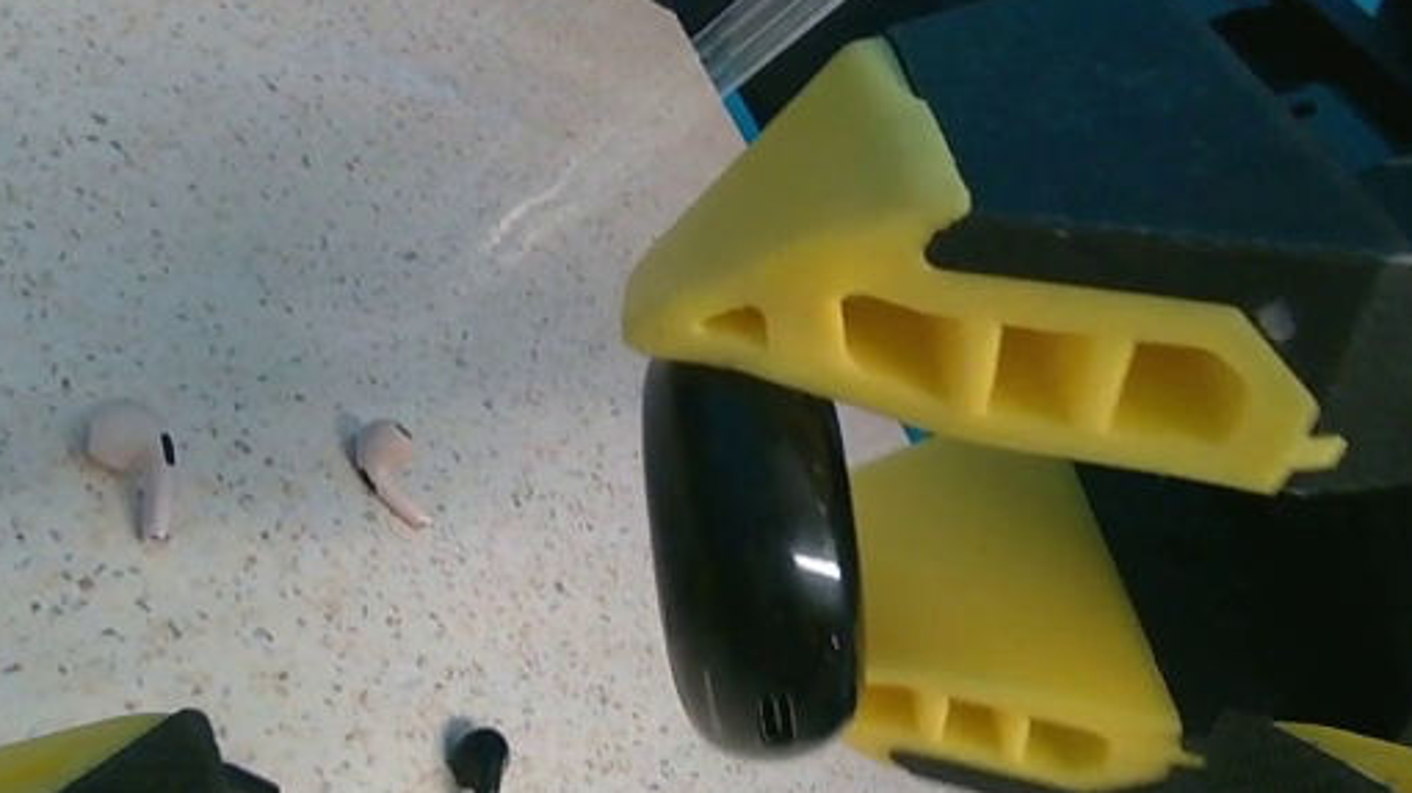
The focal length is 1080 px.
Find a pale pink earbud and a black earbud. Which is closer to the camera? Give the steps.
Pale pink earbud: at (382, 446), depth ≈ 30.4 cm
Black earbud: at (482, 755), depth ≈ 27.3 cm
Depths: 27.3 < 30.4
Closer to the camera: black earbud
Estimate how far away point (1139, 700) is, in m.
0.128
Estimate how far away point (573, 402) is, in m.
0.411
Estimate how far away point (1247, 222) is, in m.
0.081
